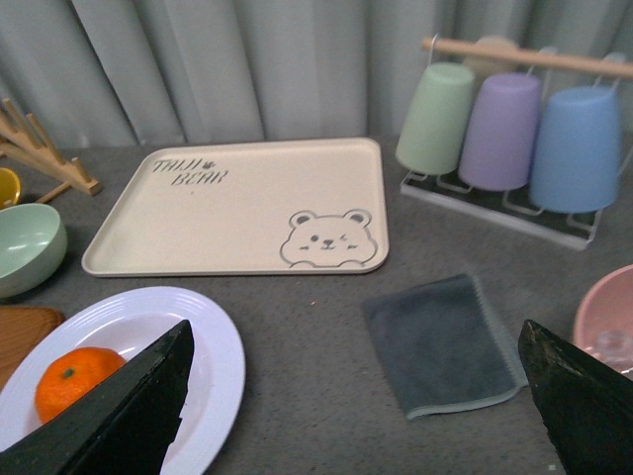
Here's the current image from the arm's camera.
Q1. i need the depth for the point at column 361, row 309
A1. Around 16.1 in.

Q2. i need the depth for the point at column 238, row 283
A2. Around 17.9 in.

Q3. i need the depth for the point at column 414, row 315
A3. Around 15.2 in.

